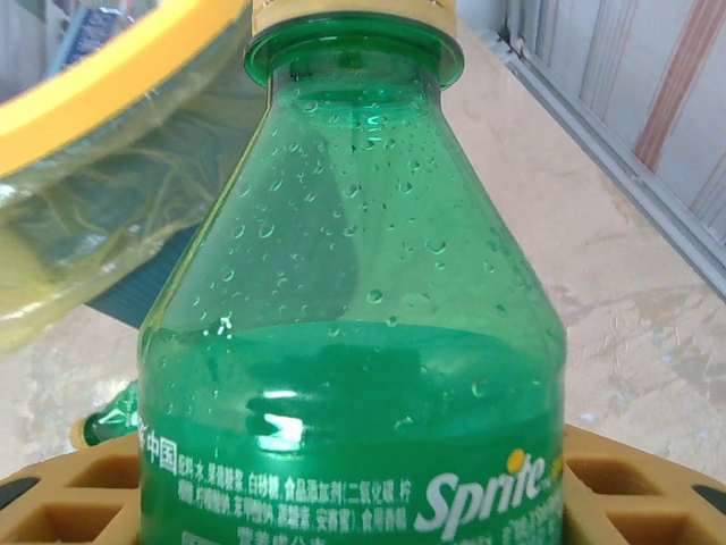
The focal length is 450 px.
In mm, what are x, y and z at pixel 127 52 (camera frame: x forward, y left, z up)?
(142, 75, 69)

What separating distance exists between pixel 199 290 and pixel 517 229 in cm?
40.3

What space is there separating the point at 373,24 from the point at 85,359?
0.500m

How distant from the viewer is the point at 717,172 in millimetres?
391

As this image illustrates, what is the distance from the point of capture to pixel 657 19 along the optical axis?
392mm

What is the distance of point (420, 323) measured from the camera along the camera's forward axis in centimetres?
5.1

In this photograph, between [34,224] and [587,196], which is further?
[587,196]

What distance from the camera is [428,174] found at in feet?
0.206

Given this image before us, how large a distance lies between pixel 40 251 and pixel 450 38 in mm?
191

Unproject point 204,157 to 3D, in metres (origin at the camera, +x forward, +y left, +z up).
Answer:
(0.191, 0.067, 0.048)

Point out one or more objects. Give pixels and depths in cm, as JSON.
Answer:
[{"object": "green Sprite bottle", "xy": [353, 341], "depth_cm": 4.9}, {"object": "bin", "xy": [114, 80], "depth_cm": 14.1}]

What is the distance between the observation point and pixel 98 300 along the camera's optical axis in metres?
0.231

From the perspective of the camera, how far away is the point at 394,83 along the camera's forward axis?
0.227 ft

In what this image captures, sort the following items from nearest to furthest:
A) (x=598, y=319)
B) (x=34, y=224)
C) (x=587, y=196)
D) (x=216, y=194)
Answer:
1. (x=34, y=224)
2. (x=216, y=194)
3. (x=598, y=319)
4. (x=587, y=196)

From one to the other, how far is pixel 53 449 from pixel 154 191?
0.363 meters

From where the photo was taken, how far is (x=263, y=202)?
0.061 metres

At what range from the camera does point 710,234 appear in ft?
1.340

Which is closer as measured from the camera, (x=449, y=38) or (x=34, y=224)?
(x=449, y=38)
